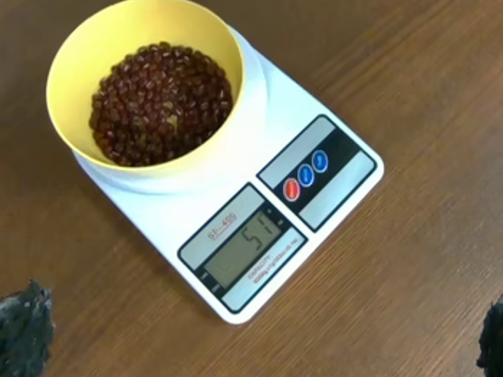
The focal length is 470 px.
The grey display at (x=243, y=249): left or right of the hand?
Left.

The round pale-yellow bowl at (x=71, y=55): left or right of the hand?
Left.

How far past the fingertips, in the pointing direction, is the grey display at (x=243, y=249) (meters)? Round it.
Roughly 0.18 meters.

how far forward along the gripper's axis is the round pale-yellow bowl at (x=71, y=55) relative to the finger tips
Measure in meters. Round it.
Roughly 0.22 meters.

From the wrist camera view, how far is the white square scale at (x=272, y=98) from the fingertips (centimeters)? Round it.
Roughly 26 centimeters.

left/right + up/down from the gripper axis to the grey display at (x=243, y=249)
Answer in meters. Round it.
Left: 0.02 meters; down: 0.12 meters.

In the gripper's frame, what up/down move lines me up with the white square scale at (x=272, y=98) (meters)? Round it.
Down: 0.04 meters.

